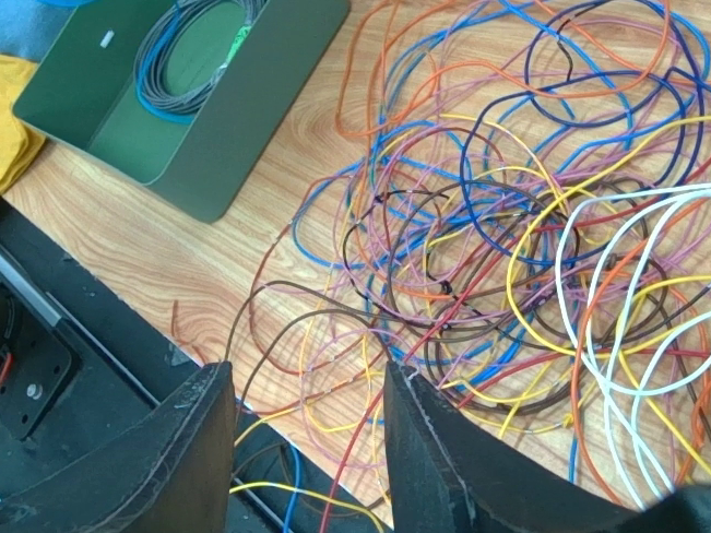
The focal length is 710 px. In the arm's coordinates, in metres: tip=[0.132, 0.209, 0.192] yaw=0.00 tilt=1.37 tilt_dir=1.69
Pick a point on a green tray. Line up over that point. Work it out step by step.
Green tray: pixel (192, 157)
Where the gripper would land: (541, 508)
Gap right in the picture ≈ -0.161 m
Gap up in the picture ≈ 0.211 m
Picture right, in the arm's axes = (cos(yaw), sin(yaw)) = (cos(0.00), sin(0.00)) = (1.000, 0.000)
Picture up, in the arm's axes = (-sin(yaw), cos(yaw)) = (0.000, 1.000)
Move = gap right × picture right + gap up × picture up = -0.161 × (1.000, 0.000) + 0.211 × (0.000, 1.000) = (-0.161, 0.211) m
Goal = tip + move = (0.132, 0.209) + (-0.161, 0.211) = (-0.029, 0.420) m
Length of the move = √((-0.161)² + 0.211²) = 0.265 m
Lined up before moving (within 0.02 m)? 0.265 ≥ 0.02, so no
